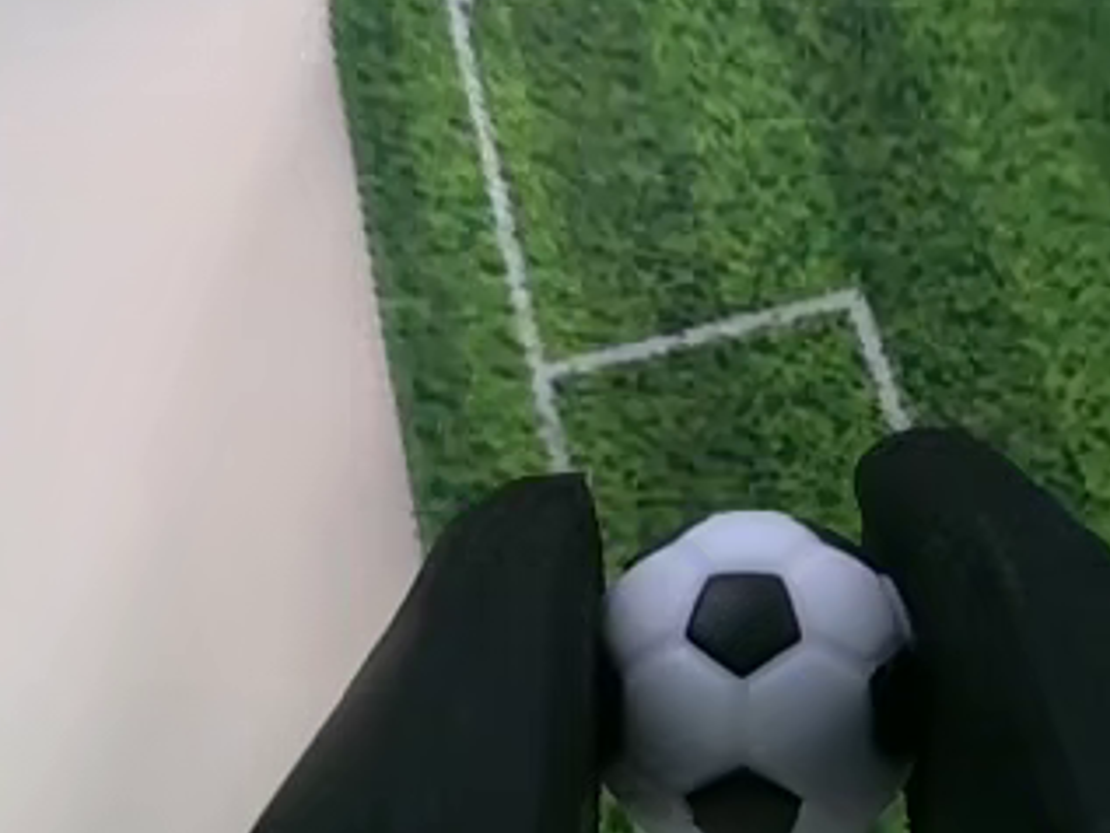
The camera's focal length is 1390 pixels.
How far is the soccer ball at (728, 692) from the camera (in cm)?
8.2
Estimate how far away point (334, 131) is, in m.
0.15
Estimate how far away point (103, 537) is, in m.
0.13
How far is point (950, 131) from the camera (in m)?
0.14
